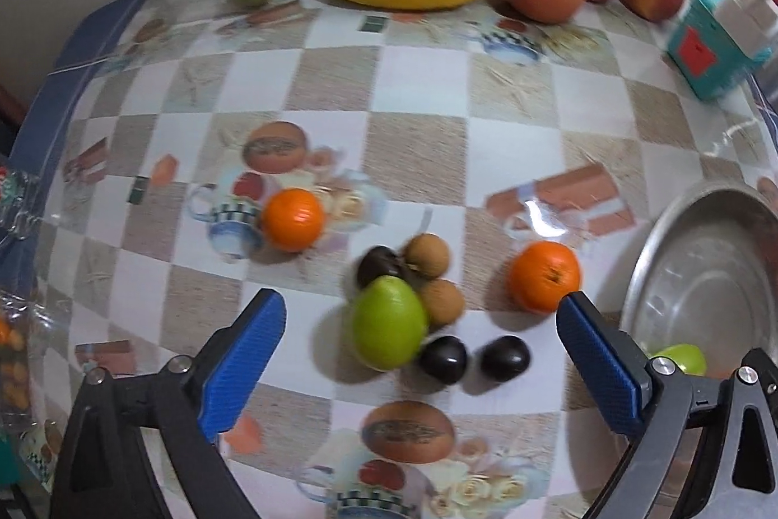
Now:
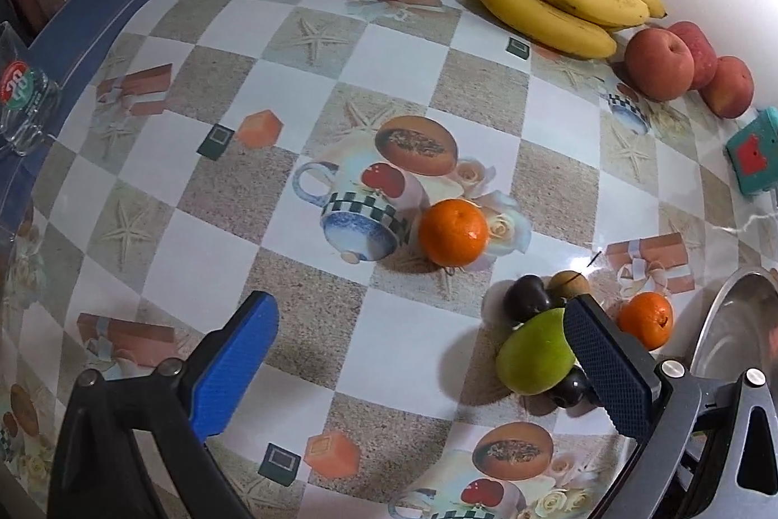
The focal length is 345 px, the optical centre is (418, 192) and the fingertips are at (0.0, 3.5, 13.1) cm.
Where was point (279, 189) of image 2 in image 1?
[179, 215]
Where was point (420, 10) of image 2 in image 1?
[281, 23]
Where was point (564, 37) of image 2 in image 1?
out of view
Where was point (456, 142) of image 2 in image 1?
[306, 134]
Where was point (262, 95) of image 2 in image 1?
[164, 142]
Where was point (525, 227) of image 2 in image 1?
[379, 198]
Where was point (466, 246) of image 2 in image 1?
[292, 231]
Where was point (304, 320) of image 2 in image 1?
[204, 317]
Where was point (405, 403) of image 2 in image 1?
[287, 382]
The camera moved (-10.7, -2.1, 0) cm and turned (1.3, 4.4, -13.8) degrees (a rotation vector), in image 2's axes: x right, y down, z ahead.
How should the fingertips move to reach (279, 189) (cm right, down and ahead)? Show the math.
Same point in image 1: (179, 215)
Lens distortion: too large to triangulate
Estimated depth ≈ 19.4 cm
Right of the camera ≈ -8.3 cm
Down from the camera ≈ -0.2 cm
From the fingertips = (right, down, depth) − fingertips = (-8.3, -0.2, 19.4) − (0.0, 3.5, 13.1) = (-8.3, -3.7, 6.3) cm
Between the fingers? no
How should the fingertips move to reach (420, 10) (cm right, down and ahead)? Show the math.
Same point in image 1: (281, 23)
Lens distortion: too large to triangulate
Estimated depth ≈ 26.5 cm
Right of the camera ≈ 0.2 cm
Down from the camera ≈ -15.6 cm
From the fingertips = (right, down, depth) − fingertips = (0.2, -15.6, 26.5) − (0.0, 3.5, 13.1) = (0.2, -19.1, 13.4) cm
Between the fingers? no
